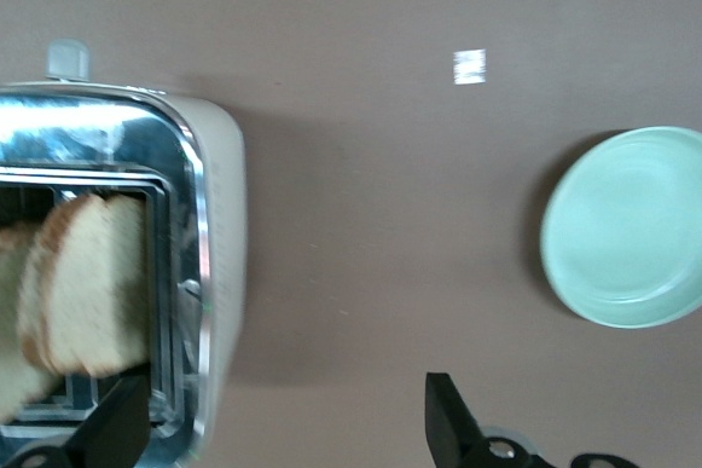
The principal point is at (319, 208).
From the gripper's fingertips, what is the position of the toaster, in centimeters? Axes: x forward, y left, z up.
(8.7, 15.0, 9.5)

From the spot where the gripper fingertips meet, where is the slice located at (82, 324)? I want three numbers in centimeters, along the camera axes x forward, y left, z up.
(8.4, 11.6, 0.0)

